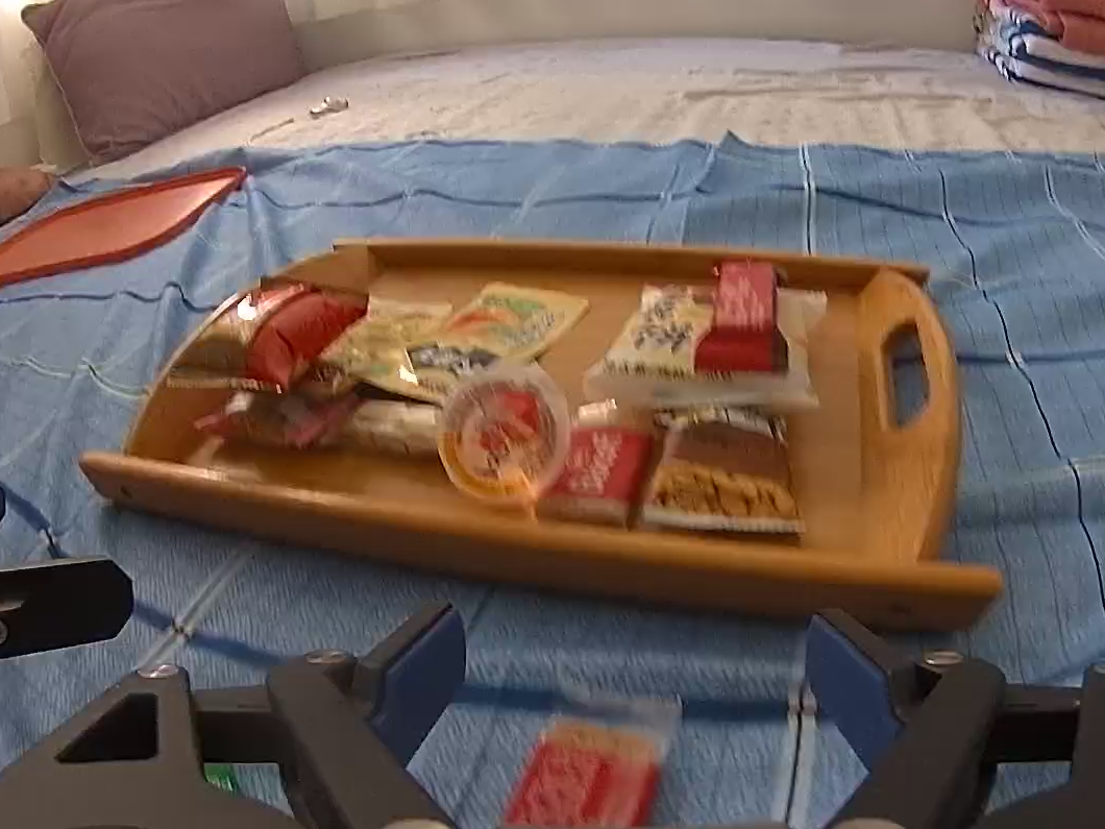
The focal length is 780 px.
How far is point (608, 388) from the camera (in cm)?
30.2
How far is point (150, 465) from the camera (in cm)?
28.0
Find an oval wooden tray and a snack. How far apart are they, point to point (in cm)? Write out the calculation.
Oval wooden tray: at (872, 482), depth ≈ 28.0 cm
Snack: at (720, 477), depth ≈ 27.1 cm
Difference across the image ≈ 5.7 cm
Depth difference = 28.0 - 27.1 = 0.9 cm
Straight-line distance = √(difference across the image² + depth difference²) = √(5.7² + 0.9²) = 5.8 cm
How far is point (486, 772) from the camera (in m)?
0.198
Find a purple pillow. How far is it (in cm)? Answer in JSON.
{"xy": [165, 49], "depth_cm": 117.2}
